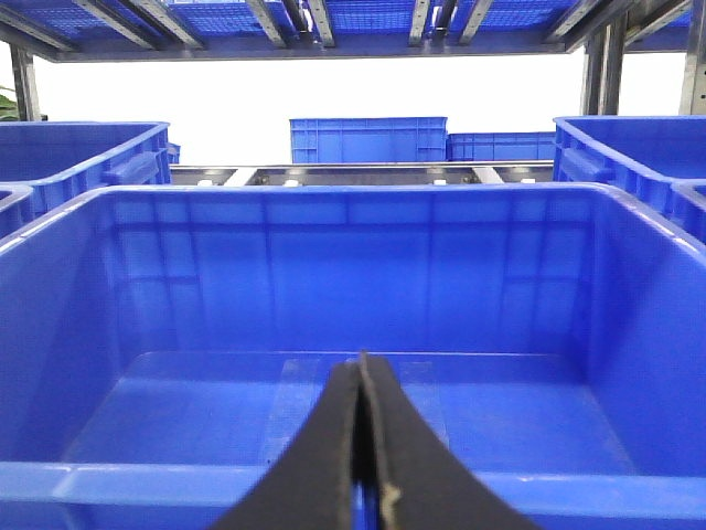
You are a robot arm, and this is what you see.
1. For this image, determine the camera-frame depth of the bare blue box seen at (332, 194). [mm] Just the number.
447
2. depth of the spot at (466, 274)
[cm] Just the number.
47.0
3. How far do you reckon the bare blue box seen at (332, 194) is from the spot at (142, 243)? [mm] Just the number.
171
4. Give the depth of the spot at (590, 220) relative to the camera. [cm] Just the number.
44.2
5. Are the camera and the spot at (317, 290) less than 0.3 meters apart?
No.
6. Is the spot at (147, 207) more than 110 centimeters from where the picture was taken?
No.
